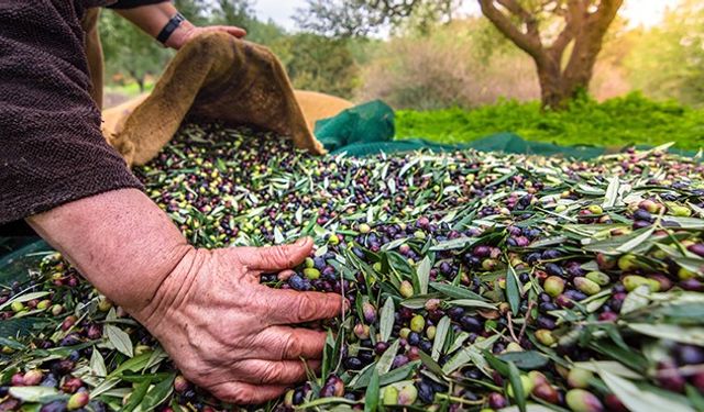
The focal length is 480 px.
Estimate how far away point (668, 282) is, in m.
0.505
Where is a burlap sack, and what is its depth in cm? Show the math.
Pixel: (209, 95)
Edge pixels: (92, 92), (350, 103)
Span in the image = √((350 - 92)² + (103 - 92)²) = 258 px
True span ≈ 65.0 cm
Depth = focal length · true span / span in the image = 480 · 65.0 / 258 = 120.9 cm
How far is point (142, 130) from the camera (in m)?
1.115
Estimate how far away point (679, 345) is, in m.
0.444
